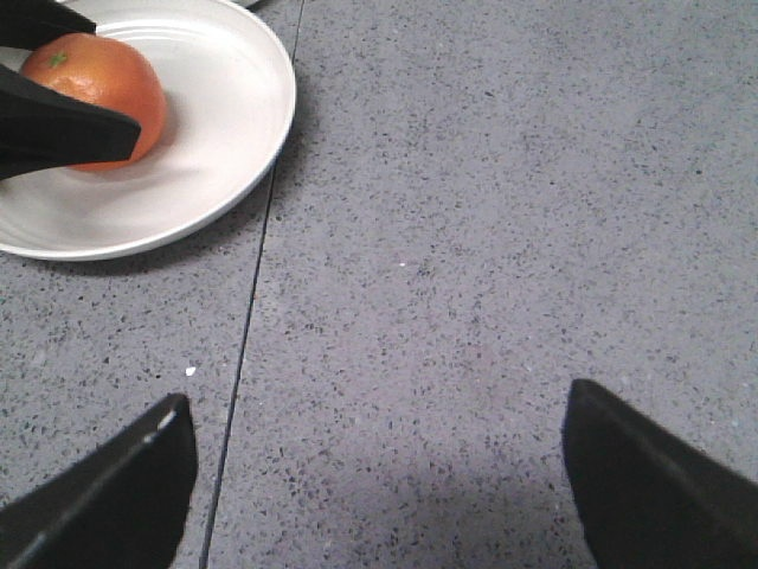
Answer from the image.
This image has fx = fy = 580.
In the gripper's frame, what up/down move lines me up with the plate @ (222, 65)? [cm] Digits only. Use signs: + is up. +6
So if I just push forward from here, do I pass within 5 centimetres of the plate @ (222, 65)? No.
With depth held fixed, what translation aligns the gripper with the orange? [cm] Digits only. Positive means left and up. (+13, +6)
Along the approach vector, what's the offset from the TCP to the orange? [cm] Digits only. 20
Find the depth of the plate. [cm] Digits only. 35
